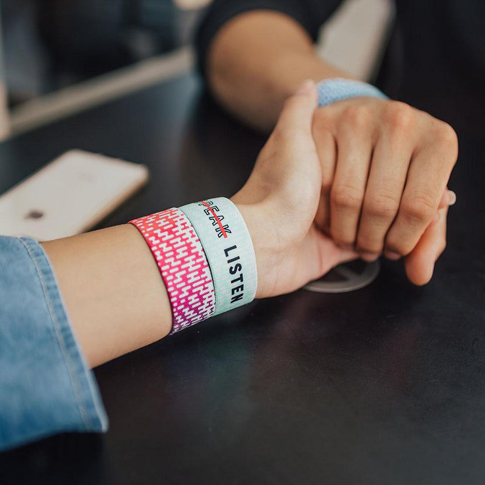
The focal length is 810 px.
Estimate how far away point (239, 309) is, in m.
0.418
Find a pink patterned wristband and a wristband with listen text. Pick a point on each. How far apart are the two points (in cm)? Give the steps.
Pink patterned wristband: at (180, 265), depth ≈ 39.0 cm
Wristband with listen text: at (201, 259), depth ≈ 39.2 cm
Offset across the image ≈ 1.0 cm
Depth offset = 39.2 - 39.0 = 0.2 cm
Distance = sqrt(offset across the image^2 + depth offset^2) = sqrt(1.0^2 + 0.2^2) = 1.0 cm
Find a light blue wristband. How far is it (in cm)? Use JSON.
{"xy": [225, 250], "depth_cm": 39.7}
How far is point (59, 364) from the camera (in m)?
0.341
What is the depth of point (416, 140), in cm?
45.5
